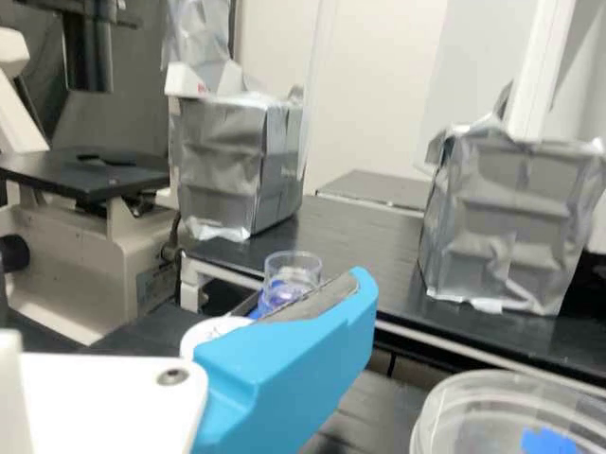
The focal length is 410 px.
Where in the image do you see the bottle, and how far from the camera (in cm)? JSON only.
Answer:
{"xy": [293, 266], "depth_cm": 24.5}

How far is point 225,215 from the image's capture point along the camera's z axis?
1.222 ft

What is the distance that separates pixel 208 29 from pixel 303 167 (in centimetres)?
14.7

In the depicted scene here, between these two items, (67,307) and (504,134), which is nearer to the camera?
(504,134)

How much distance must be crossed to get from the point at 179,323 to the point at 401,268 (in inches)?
7.43

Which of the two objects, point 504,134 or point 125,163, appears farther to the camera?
point 125,163

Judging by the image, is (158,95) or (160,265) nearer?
(160,265)

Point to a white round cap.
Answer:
(211, 332)

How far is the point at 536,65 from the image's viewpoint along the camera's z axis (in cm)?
25.2

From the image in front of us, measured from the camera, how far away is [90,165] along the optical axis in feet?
1.55

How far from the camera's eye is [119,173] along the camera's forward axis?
445 mm

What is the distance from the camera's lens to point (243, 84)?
0.41 metres

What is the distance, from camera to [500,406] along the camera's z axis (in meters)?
0.16

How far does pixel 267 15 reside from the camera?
119.7 cm

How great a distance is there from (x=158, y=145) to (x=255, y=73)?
404 mm

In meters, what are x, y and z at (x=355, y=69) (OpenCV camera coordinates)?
(0.130, -0.421, 1.108)

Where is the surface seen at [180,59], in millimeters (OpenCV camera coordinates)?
(-104, -139, 344)

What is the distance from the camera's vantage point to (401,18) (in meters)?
1.03

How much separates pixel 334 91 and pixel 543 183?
95.1 cm
